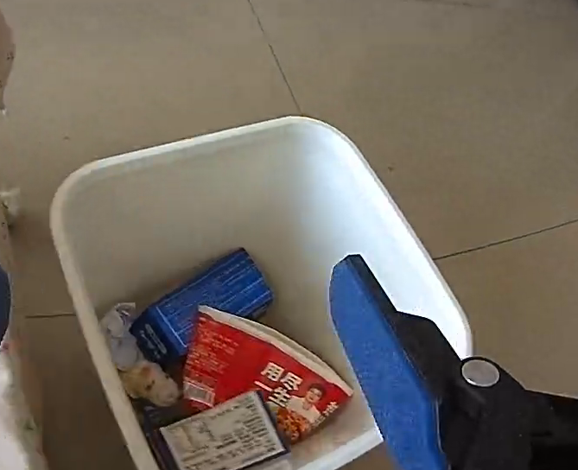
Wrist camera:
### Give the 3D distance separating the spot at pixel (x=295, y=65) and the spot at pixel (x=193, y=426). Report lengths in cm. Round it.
61 cm.

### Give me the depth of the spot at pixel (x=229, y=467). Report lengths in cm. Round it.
39 cm.

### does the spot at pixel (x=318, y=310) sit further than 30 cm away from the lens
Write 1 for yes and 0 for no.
1

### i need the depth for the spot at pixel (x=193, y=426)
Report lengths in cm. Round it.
40 cm.

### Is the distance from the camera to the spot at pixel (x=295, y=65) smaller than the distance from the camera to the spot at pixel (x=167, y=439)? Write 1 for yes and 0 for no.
0

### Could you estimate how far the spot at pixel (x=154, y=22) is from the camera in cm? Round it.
78 cm.

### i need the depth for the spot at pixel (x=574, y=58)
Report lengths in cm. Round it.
121 cm.

